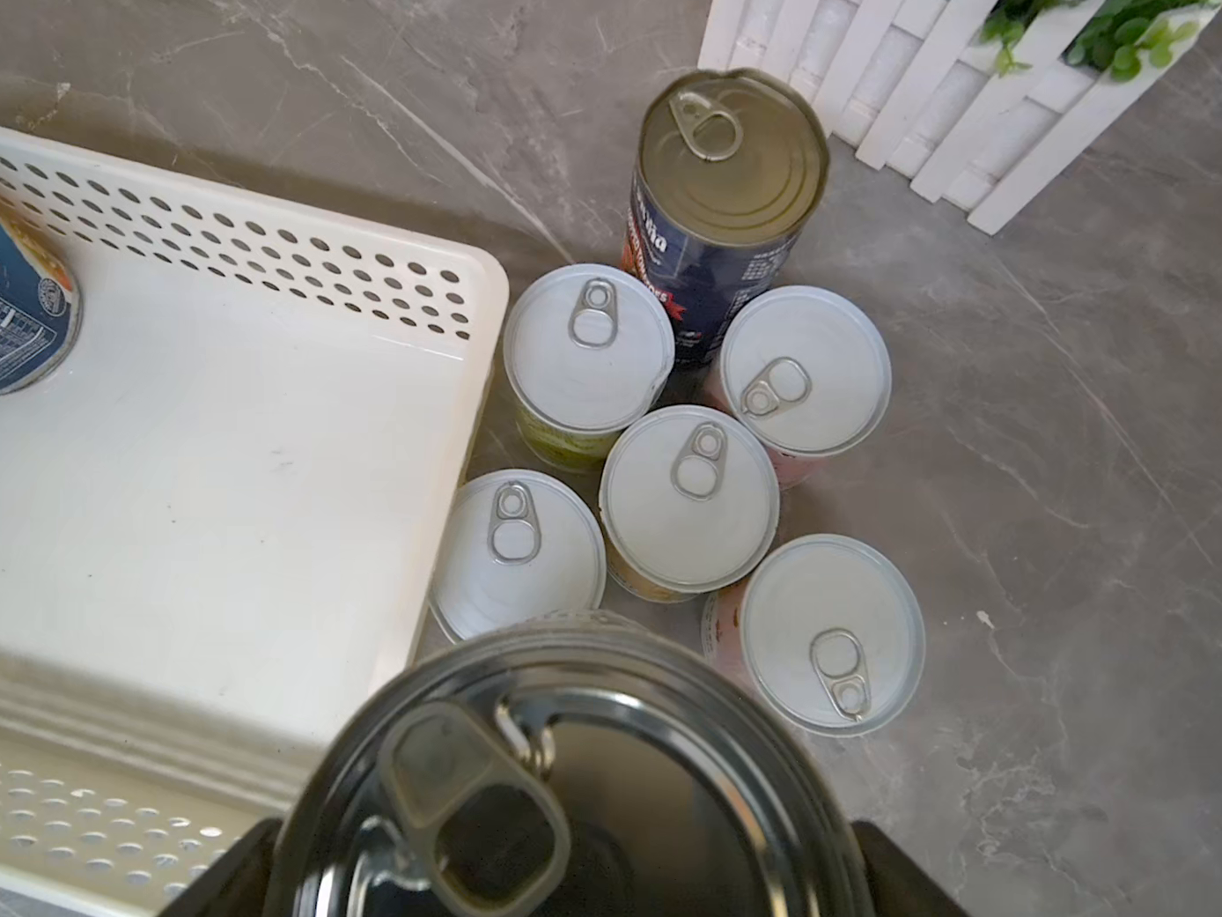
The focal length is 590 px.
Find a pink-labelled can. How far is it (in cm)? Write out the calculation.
Position in the image: (798, 375)
Endpoints: (742, 311), (859, 442)
Size in pixels = √((859 − 742)² + (442 − 311)²) = 176 px
Real size ≈ 7.4 cm
Distance from the camera = focal length × real size / size in pixels = 590 × 7.4 / 176 = 24.8 cm
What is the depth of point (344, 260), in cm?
26.9
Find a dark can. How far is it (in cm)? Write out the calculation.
Position in the image: (733, 155)
Endpoints: (635, 172), (786, 257)
Size in pixels = √((786 − 635)² + (257 − 172)²) = 173 px
Real size ≈ 6.6 cm
Distance from the camera = focal length × real size / size in pixels = 590 × 6.6 / 173 = 22.5 cm
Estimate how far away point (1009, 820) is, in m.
0.29
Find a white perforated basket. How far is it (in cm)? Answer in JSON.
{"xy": [58, 607], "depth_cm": 29.6}
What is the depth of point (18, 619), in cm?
29.4
